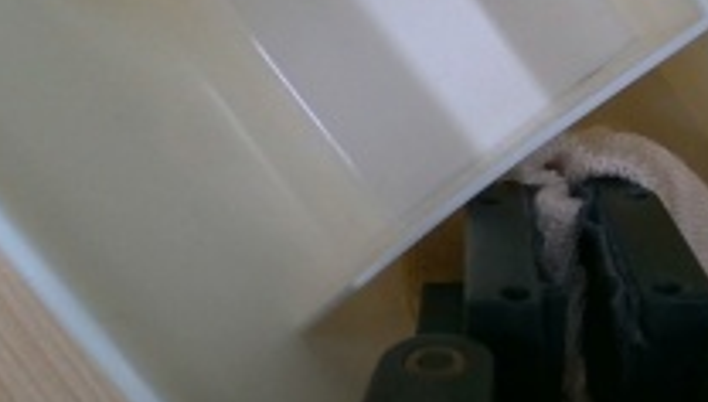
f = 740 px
1. In this photo, does pixel x=287, y=42 lie less than 30 centimeters from the point the shot was taken from? (Y/N)
Y
2. In this photo, does pixel x=583, y=66 lie less than 20 centimeters from the point the shot was taken from? (Y/N)
Y
3. In this photo, does pixel x=73, y=39 lie less than 4 centimeters from the point the shot was taken from? (Y/N)
N
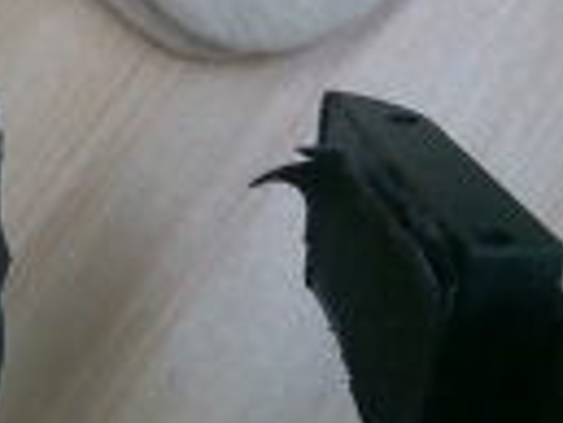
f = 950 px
4. In this photo, does pixel x=106, y=37 lie less than 30 centimeters from the point the shot was taken from? (Y/N)
Y
5. In this photo, does pixel x=408, y=272 lie less than 20 centimeters from the point the shot was taken from? (Y/N)
Y
6. In this photo, does pixel x=473, y=115 lie less than 35 centimeters from the point the shot was taken from? (Y/N)
Y
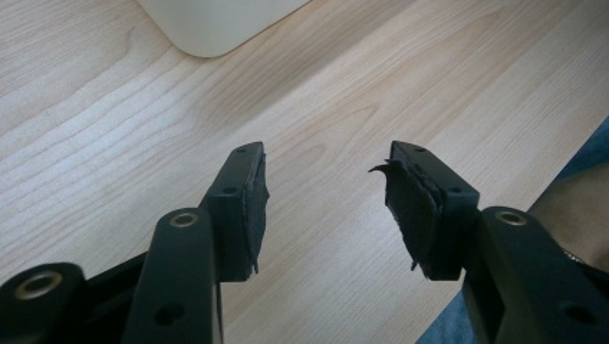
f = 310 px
7. In this photo, does pixel x=112, y=184 lie less than 10 centimeters from the point the shot was taken from? (Y/N)
N
8. In this photo, does pixel x=486, y=241 lie less than 3 centimeters from the point the shot was taken from? (Y/N)
N
9. In this photo, does pixel x=206, y=261 lie less than 2.9 centimeters from the point the shot was taken from? (Y/N)
N
